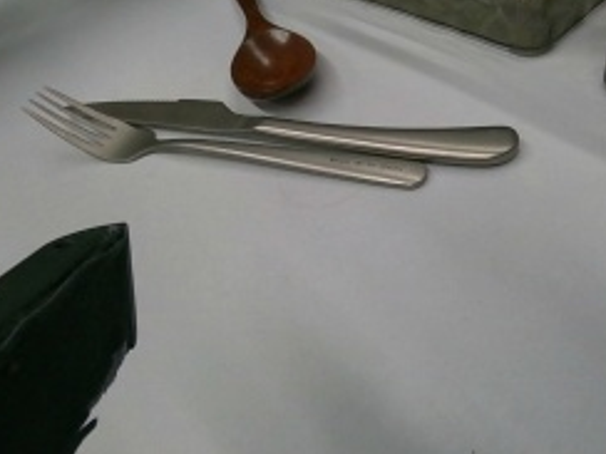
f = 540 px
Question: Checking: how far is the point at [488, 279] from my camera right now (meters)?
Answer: Around 0.17 meters.

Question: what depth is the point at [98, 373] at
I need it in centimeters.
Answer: Its depth is about 8 centimeters.

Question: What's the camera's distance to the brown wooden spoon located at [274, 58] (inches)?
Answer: 10 inches from the camera.

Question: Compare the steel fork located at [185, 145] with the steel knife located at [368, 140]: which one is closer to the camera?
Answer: The steel knife is closer.

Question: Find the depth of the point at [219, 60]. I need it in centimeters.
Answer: That's 29 centimeters.

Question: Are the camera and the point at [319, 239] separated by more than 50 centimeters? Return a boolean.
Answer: false

